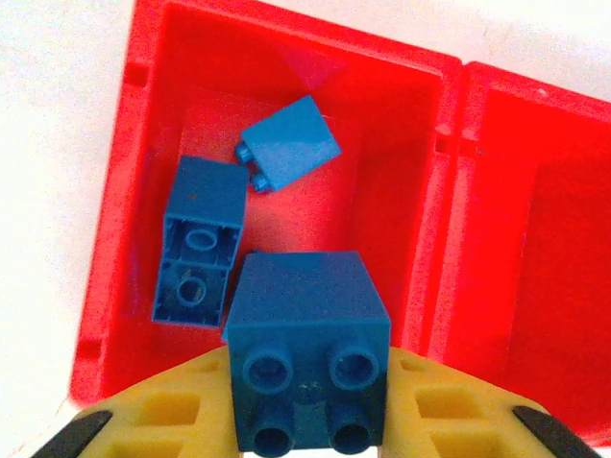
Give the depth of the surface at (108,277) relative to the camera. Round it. 0.12 metres
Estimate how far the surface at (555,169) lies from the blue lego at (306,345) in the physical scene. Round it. 0.22 metres
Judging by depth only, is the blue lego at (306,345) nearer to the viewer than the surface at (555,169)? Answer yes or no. Yes
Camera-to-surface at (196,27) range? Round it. 0.13 metres
